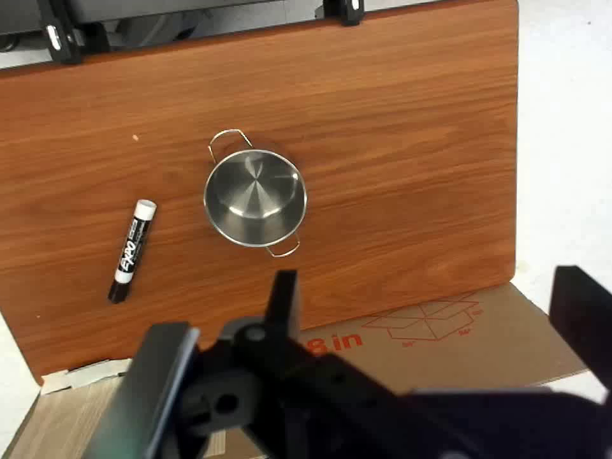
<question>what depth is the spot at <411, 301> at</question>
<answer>That's 57.9 cm.</answer>
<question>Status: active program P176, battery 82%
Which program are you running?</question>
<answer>P176</answer>
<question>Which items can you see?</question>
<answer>Metal pot, Expo marker, wooden board, cardboard</answer>
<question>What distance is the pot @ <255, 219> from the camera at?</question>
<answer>49.6 cm.</answer>
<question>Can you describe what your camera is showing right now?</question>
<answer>I'm looking down at a wooden surface with a small metal pot and a black Expo marker on it, with cardboard below and part of my gripper in view.</answer>
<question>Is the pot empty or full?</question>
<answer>Empty</answer>
